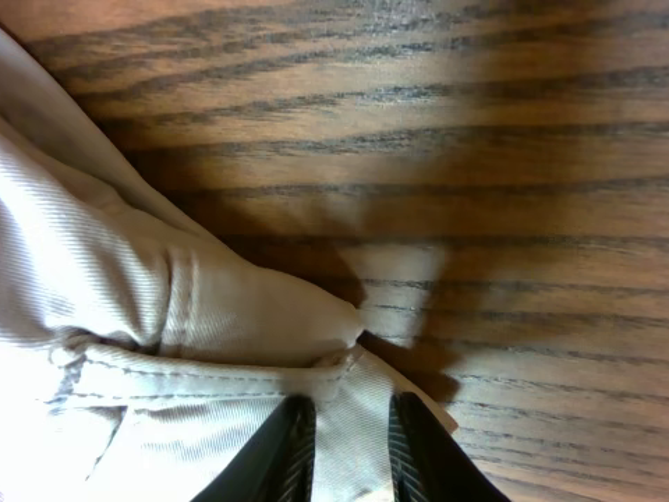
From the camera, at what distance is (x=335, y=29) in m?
0.07

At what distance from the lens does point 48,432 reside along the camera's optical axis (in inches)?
4.30

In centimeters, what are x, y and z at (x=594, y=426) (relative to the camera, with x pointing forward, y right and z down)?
(9.5, 5.6, 3.8)

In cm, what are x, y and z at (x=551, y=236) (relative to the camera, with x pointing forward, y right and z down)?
(7.8, 3.8, -0.3)

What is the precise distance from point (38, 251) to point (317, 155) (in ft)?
0.18

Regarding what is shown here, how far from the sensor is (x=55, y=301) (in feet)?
0.29

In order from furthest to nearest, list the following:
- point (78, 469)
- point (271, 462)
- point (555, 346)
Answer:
point (78, 469) → point (555, 346) → point (271, 462)

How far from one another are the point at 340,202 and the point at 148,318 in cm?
4.3

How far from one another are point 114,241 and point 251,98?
0.120 feet

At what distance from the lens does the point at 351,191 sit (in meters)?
0.09

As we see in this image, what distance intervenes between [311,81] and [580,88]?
0.140 ft

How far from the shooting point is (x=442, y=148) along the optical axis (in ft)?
0.25

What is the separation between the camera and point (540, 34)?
0.07 meters

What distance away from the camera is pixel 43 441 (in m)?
0.11

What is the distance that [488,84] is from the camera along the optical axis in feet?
0.23

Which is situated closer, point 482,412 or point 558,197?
point 558,197

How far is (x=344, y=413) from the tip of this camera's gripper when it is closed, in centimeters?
0.8

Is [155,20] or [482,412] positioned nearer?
[155,20]

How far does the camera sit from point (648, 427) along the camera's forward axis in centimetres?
9.1

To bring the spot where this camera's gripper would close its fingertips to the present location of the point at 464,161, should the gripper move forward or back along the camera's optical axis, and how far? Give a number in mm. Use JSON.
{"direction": "back", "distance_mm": 19}

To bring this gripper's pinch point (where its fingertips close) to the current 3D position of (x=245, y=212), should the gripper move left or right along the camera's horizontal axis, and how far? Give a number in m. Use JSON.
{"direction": "left", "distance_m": 0.021}

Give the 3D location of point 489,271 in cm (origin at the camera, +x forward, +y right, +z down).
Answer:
(8.4, 2.9, 0.4)

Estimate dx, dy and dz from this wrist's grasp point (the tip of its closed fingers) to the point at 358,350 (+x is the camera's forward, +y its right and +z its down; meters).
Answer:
(0.002, 0.002, -0.013)

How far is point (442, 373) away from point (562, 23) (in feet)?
0.23

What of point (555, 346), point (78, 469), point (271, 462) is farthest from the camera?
point (78, 469)

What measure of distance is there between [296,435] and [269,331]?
23mm
